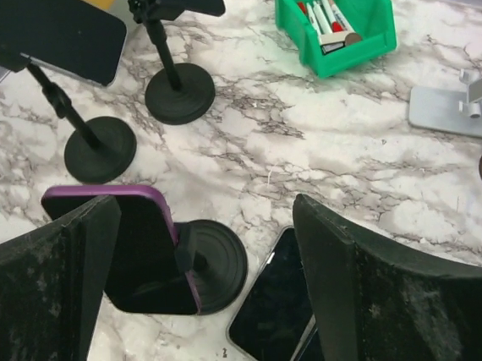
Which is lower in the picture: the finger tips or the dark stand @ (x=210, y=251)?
The dark stand @ (x=210, y=251) is lower in the picture.

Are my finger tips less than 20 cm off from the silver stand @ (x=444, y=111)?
No

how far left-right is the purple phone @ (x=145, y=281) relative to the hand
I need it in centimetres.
4.4 cm left or so.

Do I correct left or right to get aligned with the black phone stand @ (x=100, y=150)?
Left, that's it.

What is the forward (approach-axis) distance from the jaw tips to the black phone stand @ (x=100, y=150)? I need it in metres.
Close to 0.245 m.

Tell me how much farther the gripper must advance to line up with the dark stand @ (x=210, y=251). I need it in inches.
3.7 in more.

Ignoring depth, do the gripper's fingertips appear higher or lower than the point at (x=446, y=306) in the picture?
The gripper's fingertips are higher in the picture.

